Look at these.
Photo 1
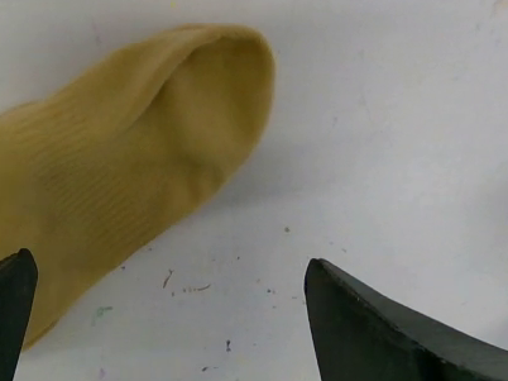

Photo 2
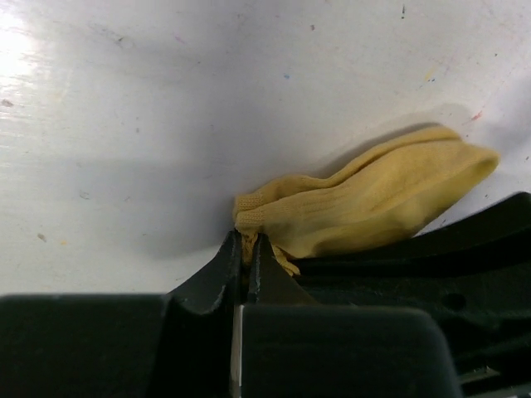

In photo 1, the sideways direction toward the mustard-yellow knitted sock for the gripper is left.
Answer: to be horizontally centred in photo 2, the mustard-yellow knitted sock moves left.
